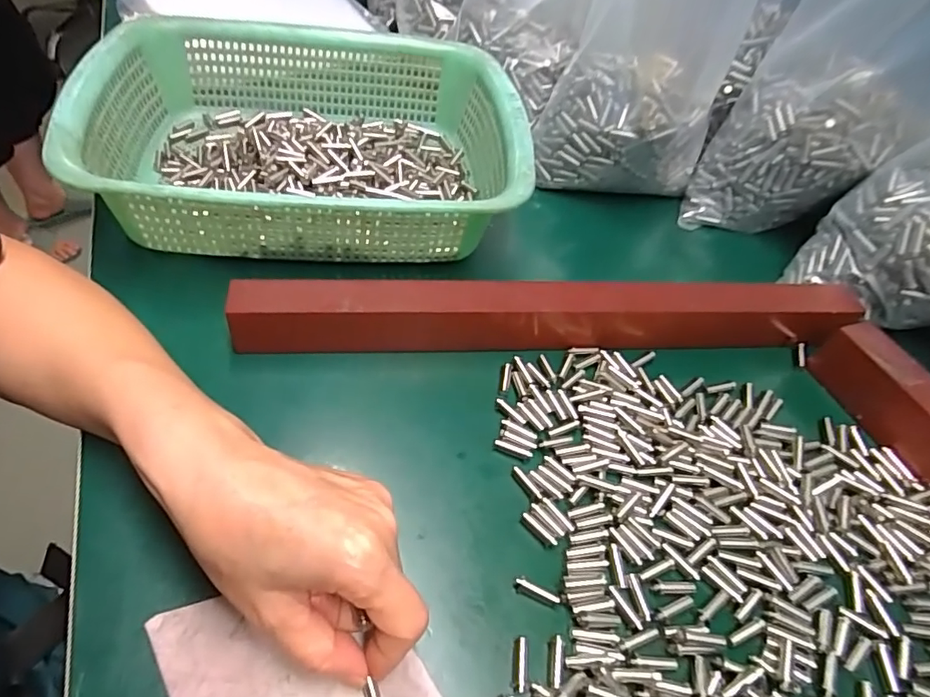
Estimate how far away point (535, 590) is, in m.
0.248
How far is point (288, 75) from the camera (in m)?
0.357
